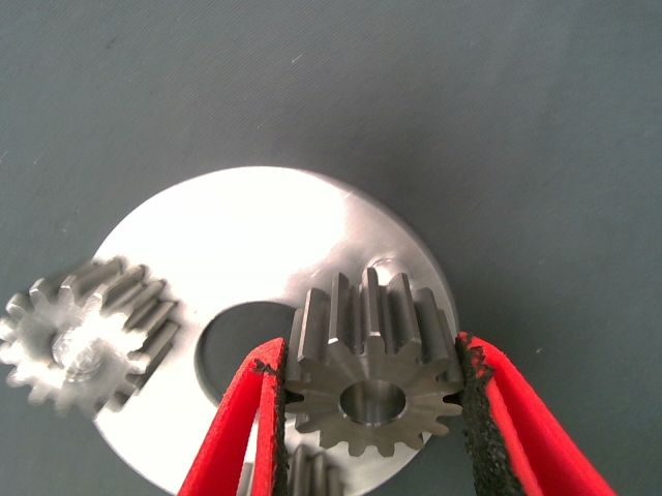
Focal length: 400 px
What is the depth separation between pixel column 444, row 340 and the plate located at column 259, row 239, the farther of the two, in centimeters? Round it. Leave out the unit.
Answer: 5
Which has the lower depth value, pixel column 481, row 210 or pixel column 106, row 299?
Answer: pixel column 106, row 299
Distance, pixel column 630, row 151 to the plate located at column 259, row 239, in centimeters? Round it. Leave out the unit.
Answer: 14
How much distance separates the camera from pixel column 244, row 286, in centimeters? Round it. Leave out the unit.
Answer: 14
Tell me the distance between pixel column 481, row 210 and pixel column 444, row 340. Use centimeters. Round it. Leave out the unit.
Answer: 7
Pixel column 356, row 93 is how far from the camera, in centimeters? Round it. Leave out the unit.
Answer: 13
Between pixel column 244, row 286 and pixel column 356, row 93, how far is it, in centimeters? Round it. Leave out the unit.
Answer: 8
